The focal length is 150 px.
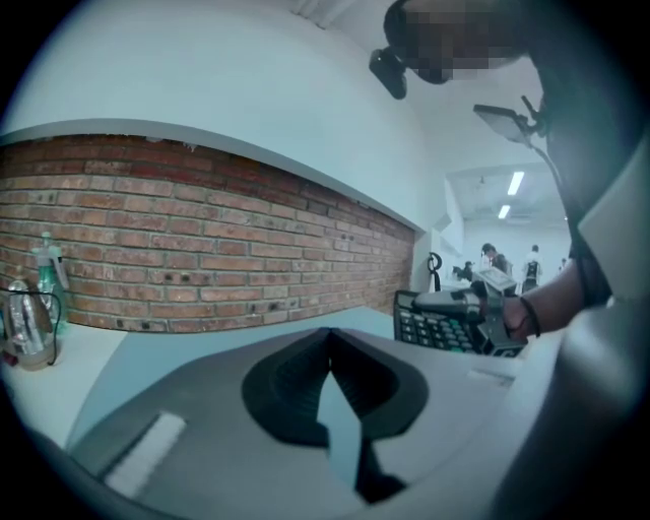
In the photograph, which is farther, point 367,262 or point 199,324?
point 367,262

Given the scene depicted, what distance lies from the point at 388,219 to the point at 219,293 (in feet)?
3.87

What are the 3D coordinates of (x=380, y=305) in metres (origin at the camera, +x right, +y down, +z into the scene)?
(0.430, 0.391, 1.155)

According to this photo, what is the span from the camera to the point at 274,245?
1.987ft

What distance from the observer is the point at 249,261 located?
0.55 metres

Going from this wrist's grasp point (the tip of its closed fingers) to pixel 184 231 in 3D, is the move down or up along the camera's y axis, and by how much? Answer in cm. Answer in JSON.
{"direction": "up", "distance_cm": 13.5}

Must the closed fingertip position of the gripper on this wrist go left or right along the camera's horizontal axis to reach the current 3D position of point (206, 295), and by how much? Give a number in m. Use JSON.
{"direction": "left", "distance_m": 0.424}

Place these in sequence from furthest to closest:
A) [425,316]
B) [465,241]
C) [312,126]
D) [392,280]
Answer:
1. [465,241]
2. [392,280]
3. [312,126]
4. [425,316]

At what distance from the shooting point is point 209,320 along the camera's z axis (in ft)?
1.50

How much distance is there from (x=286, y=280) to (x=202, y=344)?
1.314 ft

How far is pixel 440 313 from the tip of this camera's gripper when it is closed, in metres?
0.20

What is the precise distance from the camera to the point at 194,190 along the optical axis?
0.40 metres

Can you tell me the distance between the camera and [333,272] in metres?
0.82

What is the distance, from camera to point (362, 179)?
0.72 metres

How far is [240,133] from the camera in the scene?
361 millimetres

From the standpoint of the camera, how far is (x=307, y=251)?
0.71 meters

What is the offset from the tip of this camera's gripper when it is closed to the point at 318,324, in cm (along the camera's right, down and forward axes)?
(-4.3, 26.5, 56.9)

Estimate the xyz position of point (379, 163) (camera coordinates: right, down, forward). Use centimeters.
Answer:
(31.8, -55.6, 81.5)

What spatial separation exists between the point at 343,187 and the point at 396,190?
0.50 metres

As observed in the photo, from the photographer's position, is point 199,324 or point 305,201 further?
point 305,201

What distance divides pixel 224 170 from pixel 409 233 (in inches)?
61.89

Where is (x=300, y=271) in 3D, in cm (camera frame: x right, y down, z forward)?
(-11.7, 7.1, 68.8)

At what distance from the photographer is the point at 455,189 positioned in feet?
10.22

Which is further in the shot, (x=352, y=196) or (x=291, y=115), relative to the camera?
(x=352, y=196)

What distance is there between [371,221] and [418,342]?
0.93 m

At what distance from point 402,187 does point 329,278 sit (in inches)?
33.96

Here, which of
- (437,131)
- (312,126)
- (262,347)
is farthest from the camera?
(437,131)
